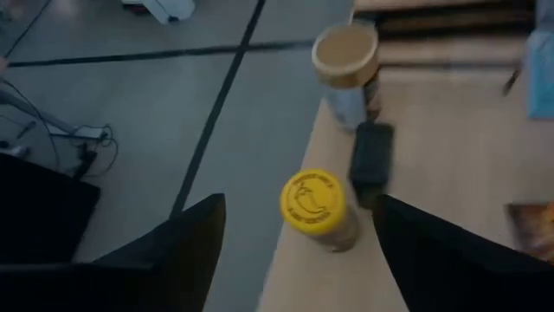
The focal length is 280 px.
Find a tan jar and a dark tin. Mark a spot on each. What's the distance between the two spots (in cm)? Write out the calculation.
Tan jar: pixel (346, 62), depth ≈ 24.8 cm
Dark tin: pixel (372, 158), depth ≈ 22.7 cm
Offset in the image plane ≈ 8.6 cm
Depth offset = 24.8 − 22.7 = 2.1 cm
Distance = √(offset in the image plane² + depth offset²) = √(8.6² + 2.1²) = 8.9 cm
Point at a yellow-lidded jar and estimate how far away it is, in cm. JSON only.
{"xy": [319, 208], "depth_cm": 20.0}
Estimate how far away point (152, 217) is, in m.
1.558
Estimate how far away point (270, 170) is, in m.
1.423
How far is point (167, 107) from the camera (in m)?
1.936
